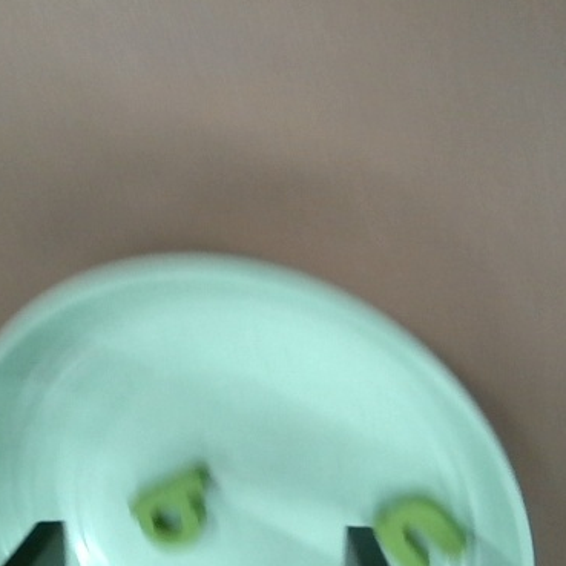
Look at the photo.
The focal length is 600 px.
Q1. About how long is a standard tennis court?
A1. About 24 metres

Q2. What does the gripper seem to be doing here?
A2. It seems to be picking up or placing small items at the plate.

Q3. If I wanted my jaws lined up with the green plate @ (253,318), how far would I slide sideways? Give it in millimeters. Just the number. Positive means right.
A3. +14

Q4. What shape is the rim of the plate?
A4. The rim is rounded.

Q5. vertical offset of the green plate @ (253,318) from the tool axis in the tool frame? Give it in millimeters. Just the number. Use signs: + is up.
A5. +67

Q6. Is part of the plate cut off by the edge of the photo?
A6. Yes, the plate runs past the edge of the photo.

